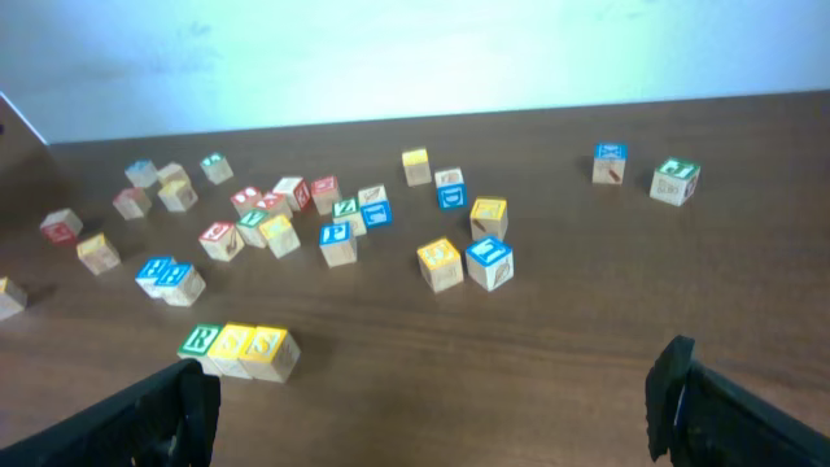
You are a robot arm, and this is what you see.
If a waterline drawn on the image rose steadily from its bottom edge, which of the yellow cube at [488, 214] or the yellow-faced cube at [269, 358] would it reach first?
the yellow-faced cube

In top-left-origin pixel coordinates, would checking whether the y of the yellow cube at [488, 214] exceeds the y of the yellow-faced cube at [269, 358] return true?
no

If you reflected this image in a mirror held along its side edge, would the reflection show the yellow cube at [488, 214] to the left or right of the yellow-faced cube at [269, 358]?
left

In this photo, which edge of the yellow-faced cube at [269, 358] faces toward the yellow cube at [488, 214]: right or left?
right

